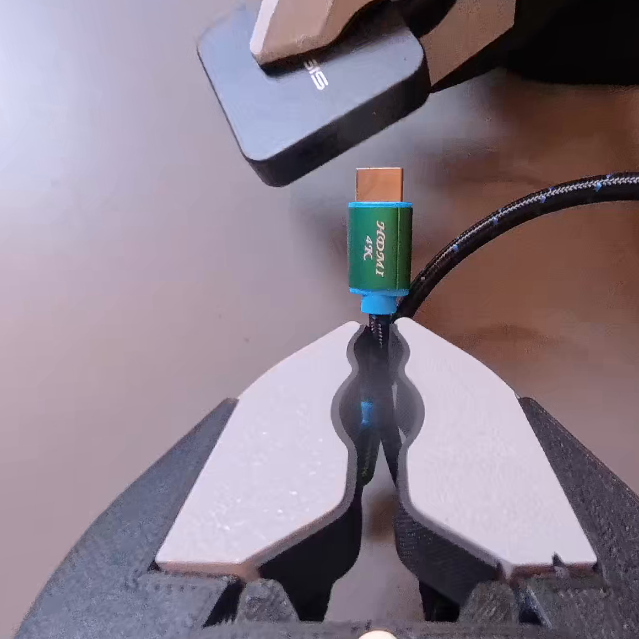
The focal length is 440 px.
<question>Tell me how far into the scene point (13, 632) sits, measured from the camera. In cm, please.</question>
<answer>Around 14.6 cm</answer>
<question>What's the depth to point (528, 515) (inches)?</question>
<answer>Around 2.5 in</answer>
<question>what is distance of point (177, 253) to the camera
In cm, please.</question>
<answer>Around 19.0 cm</answer>
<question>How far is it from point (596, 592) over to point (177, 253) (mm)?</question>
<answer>Around 176 mm</answer>
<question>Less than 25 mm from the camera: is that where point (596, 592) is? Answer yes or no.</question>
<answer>No</answer>
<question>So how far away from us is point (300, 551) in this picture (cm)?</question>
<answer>Around 6.5 cm</answer>
